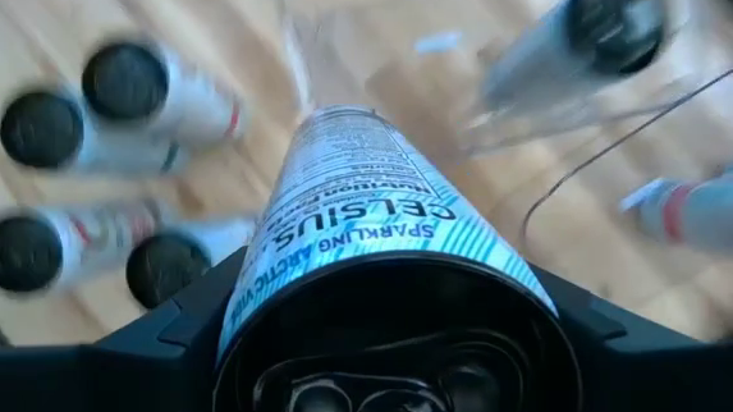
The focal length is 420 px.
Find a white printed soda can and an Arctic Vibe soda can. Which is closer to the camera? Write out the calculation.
White printed soda can: pixel (49, 246), depth ≈ 24.8 cm
Arctic Vibe soda can: pixel (365, 201), depth ≈ 7.4 cm
Comparison: 7.4 < 24.8
Answer: Arctic Vibe soda can
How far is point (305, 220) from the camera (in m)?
0.07
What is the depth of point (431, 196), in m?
0.08
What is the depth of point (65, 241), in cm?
25.6
